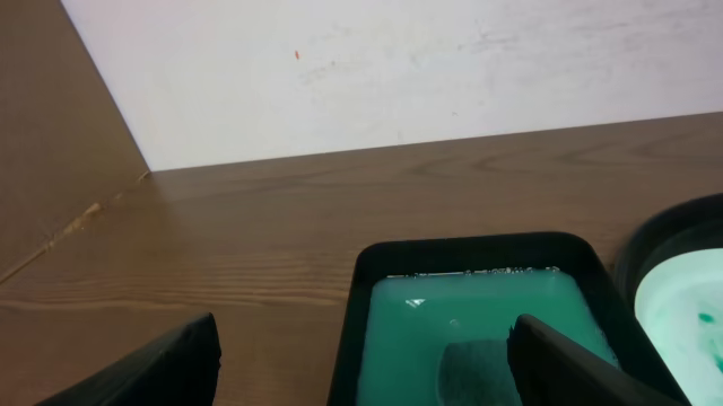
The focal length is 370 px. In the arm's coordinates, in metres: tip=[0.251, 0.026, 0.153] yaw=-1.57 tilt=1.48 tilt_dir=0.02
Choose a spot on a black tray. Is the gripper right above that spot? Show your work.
Black tray: at (538, 249)
Going straight down, the gripper lands: below the image
Gap right in the image ~ 0.127 m
Gap up in the image ~ 0.182 m
Image right, in the arm's axes = (cos(yaw), sin(yaw)) = (cos(-1.57), sin(-1.57)) = (0.001, -1.000)
Image up, in the arm's axes = (-sin(yaw), cos(yaw)) = (1.000, 0.001)
Move = gap right * image right + gap up * image up = 0.127 * (0.001, -1.000) + 0.182 * (1.000, 0.001) = (0.182, -0.127) m
Target = tip + move = (0.251, 0.026) + (0.182, -0.127) = (0.433, -0.101) m
Distance to move = sqrt(0.182**2 + (-0.127)**2) = 0.222 m
Lined up (within 0.02 m)? 0.222 >= 0.02, so no
